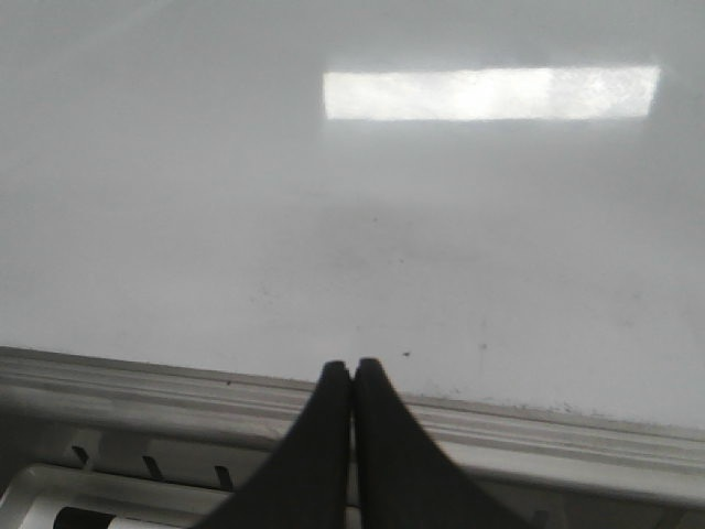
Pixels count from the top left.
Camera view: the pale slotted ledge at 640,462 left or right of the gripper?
right

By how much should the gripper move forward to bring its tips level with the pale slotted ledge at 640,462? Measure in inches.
1.2

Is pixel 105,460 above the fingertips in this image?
no

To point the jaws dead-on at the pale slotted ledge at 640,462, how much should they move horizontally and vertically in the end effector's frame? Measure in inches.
right by 3.3, down by 1.7

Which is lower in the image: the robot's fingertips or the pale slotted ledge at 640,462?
the pale slotted ledge at 640,462

